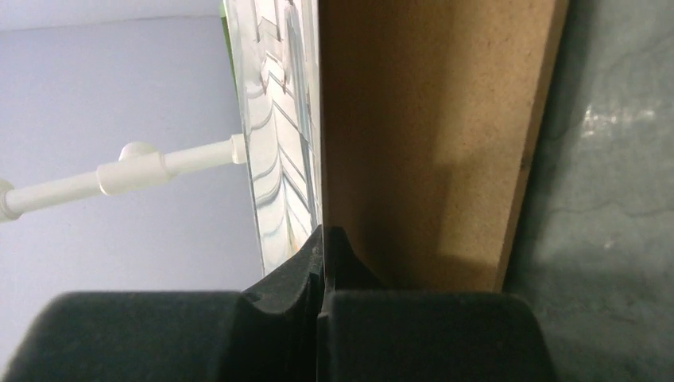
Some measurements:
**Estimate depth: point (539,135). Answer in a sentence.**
From the lens, point (539,135) is about 5.6 centimetres away.

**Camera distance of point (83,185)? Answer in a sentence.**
The depth of point (83,185) is 34.5 centimetres.

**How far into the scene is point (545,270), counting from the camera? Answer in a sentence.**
In camera coordinates, point (545,270) has a depth of 6.1 centimetres.

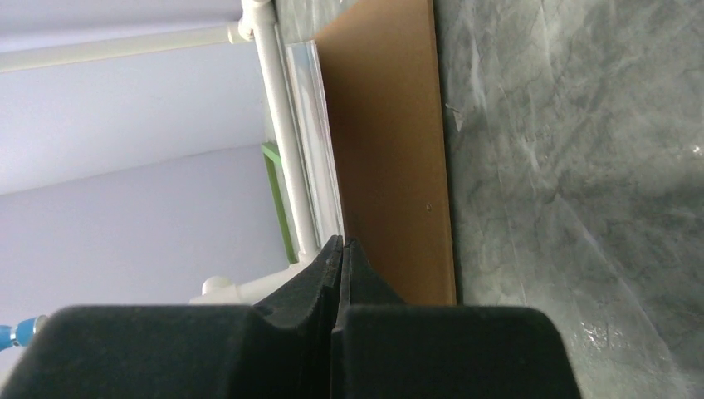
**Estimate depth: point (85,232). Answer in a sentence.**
From the lens, point (85,232) is about 92.4 centimetres away.

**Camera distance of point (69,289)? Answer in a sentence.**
The depth of point (69,289) is 88.3 centimetres.

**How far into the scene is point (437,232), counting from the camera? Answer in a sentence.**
In camera coordinates, point (437,232) has a depth of 15.9 centimetres.

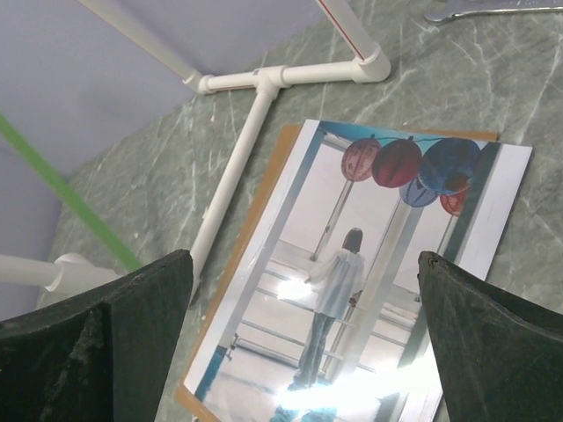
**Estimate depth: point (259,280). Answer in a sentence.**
From the lens, point (259,280) is about 49.3 centimetres away.

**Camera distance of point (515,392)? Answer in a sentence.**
The depth of point (515,392) is 7.0 centimetres.

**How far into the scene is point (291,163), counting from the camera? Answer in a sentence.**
In camera coordinates, point (291,163) has a depth of 53.4 centimetres.

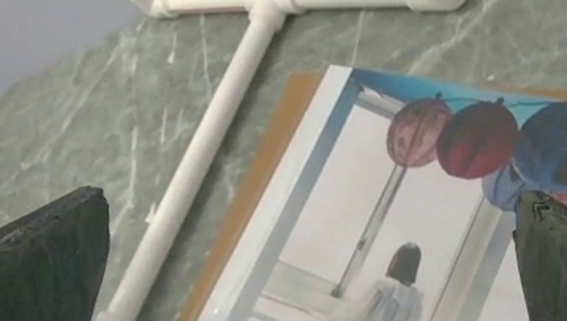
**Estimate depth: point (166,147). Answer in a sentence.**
From the lens, point (166,147) is about 68.8 centimetres away.

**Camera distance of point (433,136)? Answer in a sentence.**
The depth of point (433,136) is 50.5 centimetres.

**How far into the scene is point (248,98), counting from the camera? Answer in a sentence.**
In camera coordinates, point (248,98) has a depth of 65.0 centimetres.

